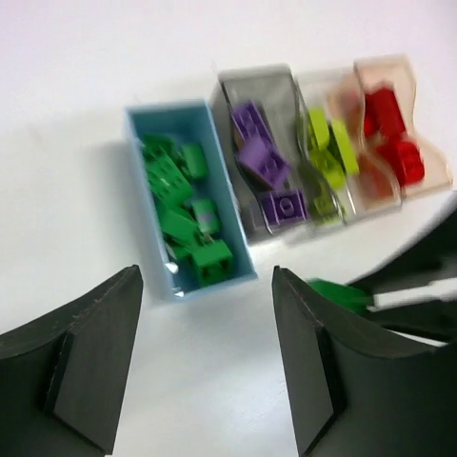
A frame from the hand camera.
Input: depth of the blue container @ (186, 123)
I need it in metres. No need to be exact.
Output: 0.37 m
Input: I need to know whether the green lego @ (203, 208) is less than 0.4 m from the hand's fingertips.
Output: yes
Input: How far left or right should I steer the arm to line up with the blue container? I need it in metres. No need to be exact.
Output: left by 0.03 m
